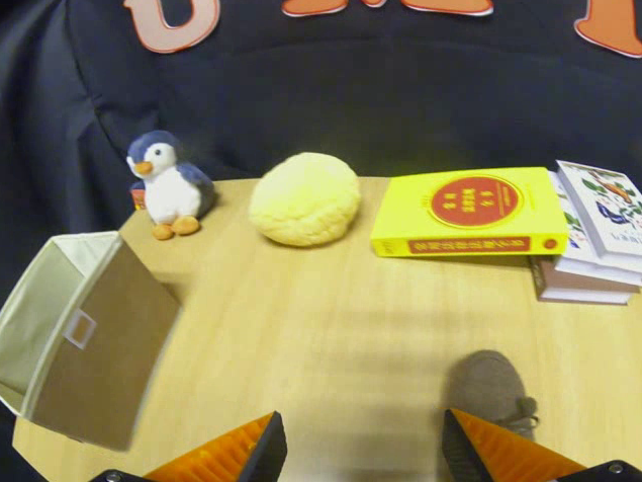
Prompt: Any idea how far the spot at column 555, row 413 is from the spot at column 413, row 342, in centimetres?
Response: Measured in 3D, the distance from the spot at column 555, row 413 to the spot at column 413, row 342 is 19.4 centimetres.

Prompt: Where in the image do you see the wooden table, and how far from the camera (in centimetres)?
Response: column 333, row 332, 38.3 centimetres

Prompt: In terms of depth, which comes first from the camera: the yellow round cushion-like ball located at column 304, row 198 or the spot at column 109, row 278?
Response: When the yellow round cushion-like ball located at column 304, row 198 and the spot at column 109, row 278 are compared by distance to the camera, the closer is the spot at column 109, row 278.

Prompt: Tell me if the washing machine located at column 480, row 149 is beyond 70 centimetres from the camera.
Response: There isn't a washing machine in this view.

Prompt: Where along the depth axis is the yellow book located at column 469, row 213, counting from the camera, in centimetres?
Response: Along the camera's viewing axis, the yellow book located at column 469, row 213 is 40.7 centimetres out.

Prompt: Quick one: the beige fabric storage box located at column 82, row 340 nearer the lens than the spot at column 466, row 240?
Response: yes

